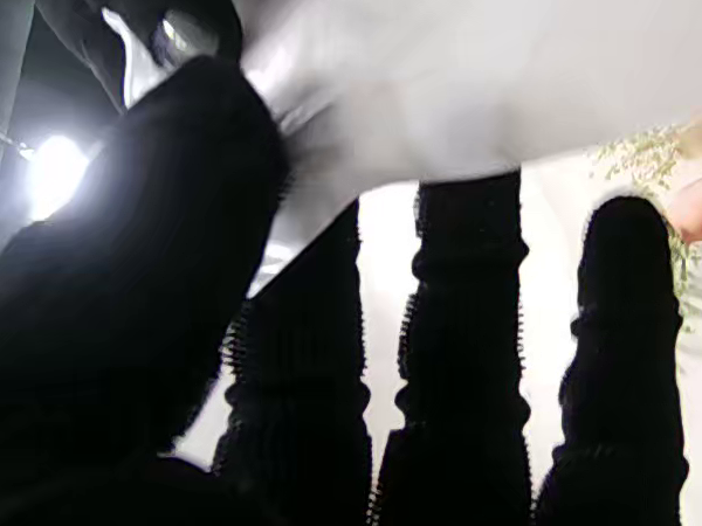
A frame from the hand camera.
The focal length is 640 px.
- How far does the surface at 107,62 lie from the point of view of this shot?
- I'd say 0.189 meters.
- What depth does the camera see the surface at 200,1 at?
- I'd say 0.141 meters.
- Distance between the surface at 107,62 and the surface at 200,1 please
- Estimated: 0.060 meters.
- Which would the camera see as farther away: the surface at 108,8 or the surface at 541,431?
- Looks like the surface at 541,431.
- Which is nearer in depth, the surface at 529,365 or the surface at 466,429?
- Should be the surface at 466,429.
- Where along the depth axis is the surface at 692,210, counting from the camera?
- I'd estimate 0.691 meters.
